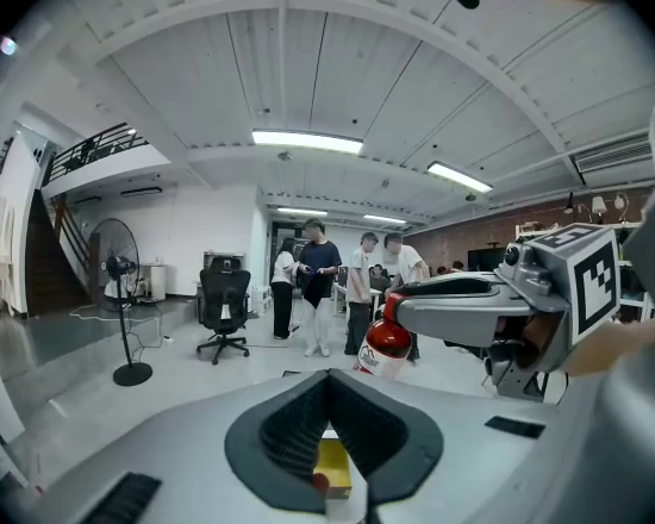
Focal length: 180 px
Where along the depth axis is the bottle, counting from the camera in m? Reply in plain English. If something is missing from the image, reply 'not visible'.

That's 0.15 m.

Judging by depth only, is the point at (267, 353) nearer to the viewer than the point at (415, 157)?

yes

